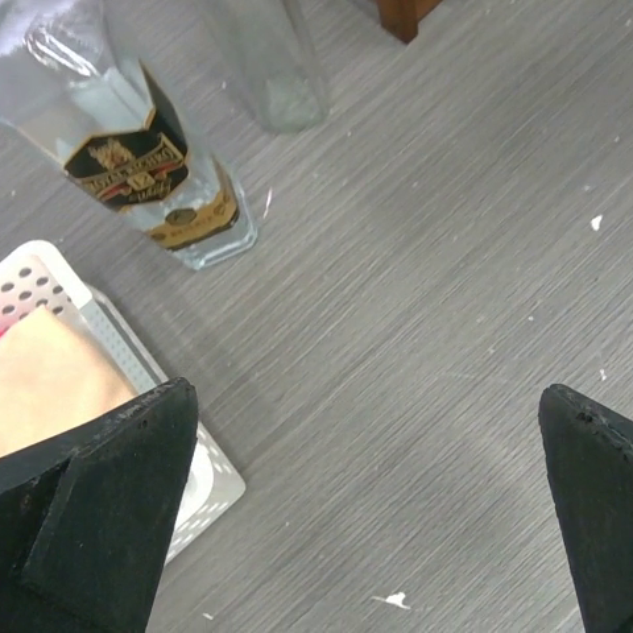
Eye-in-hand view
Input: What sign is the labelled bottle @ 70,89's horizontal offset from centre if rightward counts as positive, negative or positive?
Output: Negative.
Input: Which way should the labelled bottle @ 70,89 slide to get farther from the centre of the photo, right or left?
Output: Left.
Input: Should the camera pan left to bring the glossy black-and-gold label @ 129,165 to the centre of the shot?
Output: Yes.
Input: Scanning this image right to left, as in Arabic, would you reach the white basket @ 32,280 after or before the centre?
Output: After.
